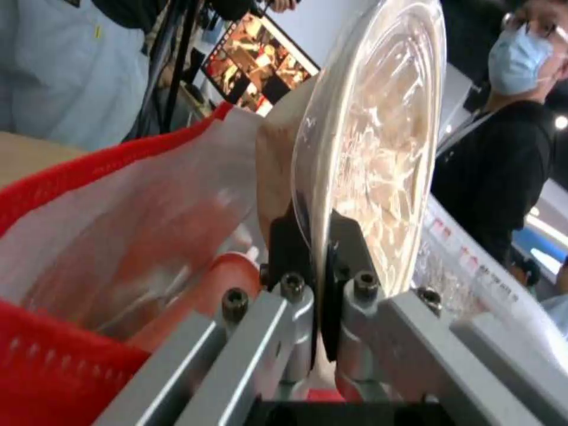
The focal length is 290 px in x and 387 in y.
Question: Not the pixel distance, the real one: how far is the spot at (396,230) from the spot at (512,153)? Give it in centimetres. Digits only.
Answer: 80.6

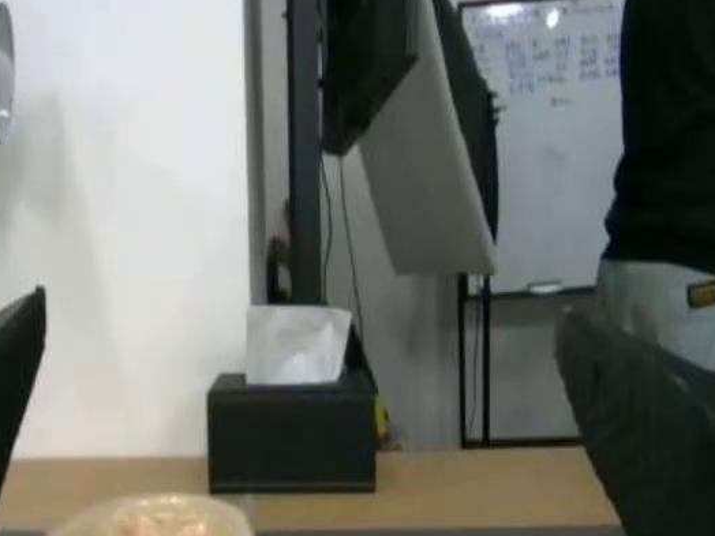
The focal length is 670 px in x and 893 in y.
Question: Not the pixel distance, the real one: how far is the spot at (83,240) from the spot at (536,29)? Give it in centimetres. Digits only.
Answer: 238.0

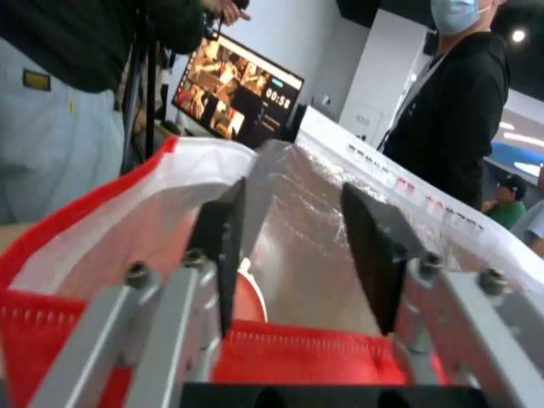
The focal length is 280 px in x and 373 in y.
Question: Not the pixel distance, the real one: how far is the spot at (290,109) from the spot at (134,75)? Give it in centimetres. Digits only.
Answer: 67.2

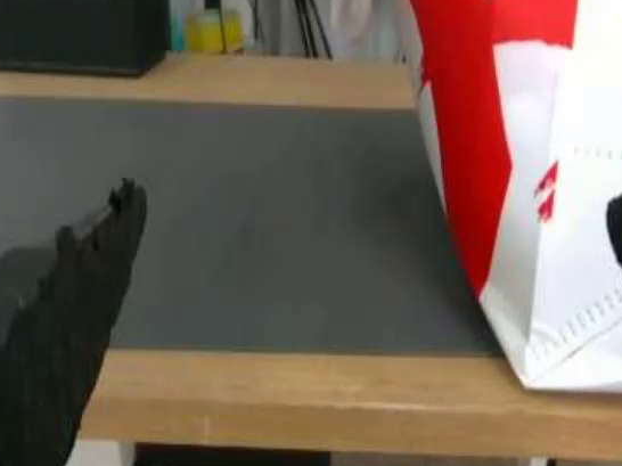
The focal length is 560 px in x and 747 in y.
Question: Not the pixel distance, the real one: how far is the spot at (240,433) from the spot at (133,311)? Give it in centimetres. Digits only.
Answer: 9.6

